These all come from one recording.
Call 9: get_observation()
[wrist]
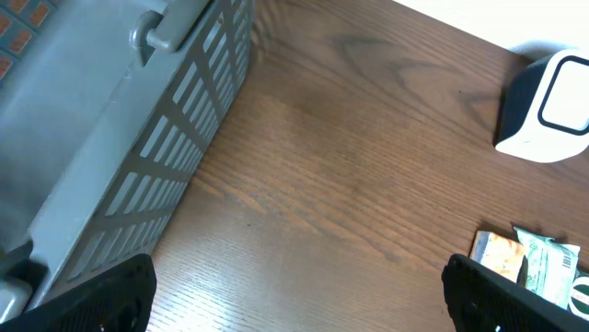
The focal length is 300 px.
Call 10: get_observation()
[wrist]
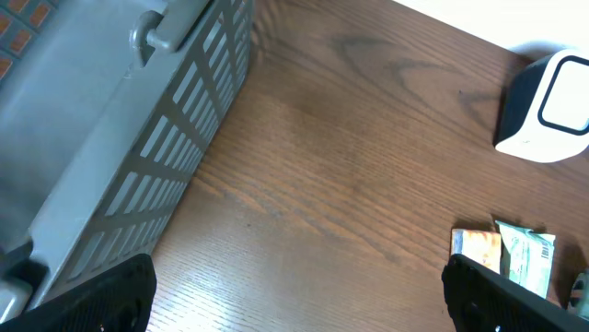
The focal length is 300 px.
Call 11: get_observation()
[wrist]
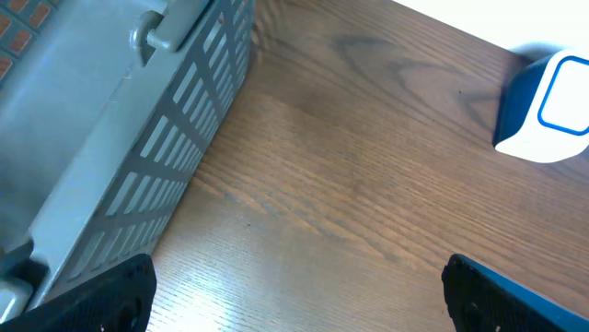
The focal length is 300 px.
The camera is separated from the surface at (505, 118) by sixteen inches.
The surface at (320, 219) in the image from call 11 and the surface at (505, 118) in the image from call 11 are eleven inches apart.
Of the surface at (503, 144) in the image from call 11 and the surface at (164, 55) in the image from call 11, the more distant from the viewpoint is the surface at (503, 144) in the image from call 11.
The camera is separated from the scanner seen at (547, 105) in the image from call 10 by fourteen inches.
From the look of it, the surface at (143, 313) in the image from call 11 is four inches from the camera.
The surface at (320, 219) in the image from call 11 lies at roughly fifteen inches from the camera.
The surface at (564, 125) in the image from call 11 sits fourteen inches from the camera.
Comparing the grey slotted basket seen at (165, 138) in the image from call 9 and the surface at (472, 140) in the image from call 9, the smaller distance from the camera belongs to the grey slotted basket seen at (165, 138) in the image from call 9.
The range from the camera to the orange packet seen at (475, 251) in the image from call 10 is fourteen inches.
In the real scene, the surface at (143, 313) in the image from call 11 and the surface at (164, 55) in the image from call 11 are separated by five inches, point to point.
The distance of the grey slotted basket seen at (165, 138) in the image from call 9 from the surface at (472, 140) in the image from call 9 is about sixteen inches.
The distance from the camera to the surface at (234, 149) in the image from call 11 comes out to fifteen inches.
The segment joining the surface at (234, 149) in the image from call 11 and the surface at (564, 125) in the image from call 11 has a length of sixteen inches.
